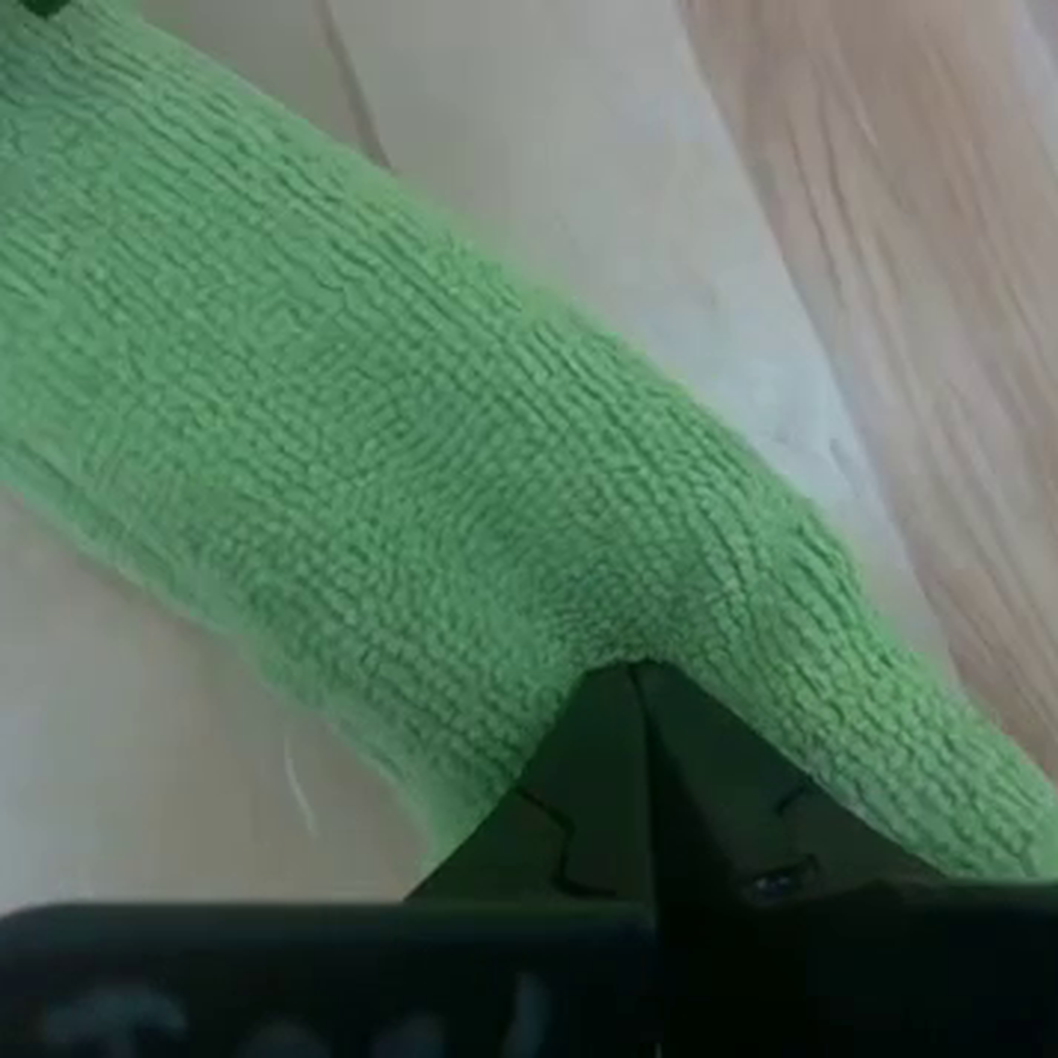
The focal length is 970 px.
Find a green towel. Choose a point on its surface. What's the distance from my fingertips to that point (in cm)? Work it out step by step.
Where the fingertips would meet: at (622, 701), depth ≈ 10.9 cm
Green towel: at (117, 280), depth ≈ 11.9 cm
Forward = object depth − fingertip depth = 11.9 − 10.9 = 1.0 cm
Right of the fingertips ≈ -6.1 cm
Down from the fingertips ≈ -5.0 cm
Total distance = √(forward² + right² + down²) = √(1.0² + (-6.1)² + (-5.0)²) = 8.0 cm
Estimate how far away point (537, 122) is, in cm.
12.8
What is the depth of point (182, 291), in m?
0.119
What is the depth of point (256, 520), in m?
0.115
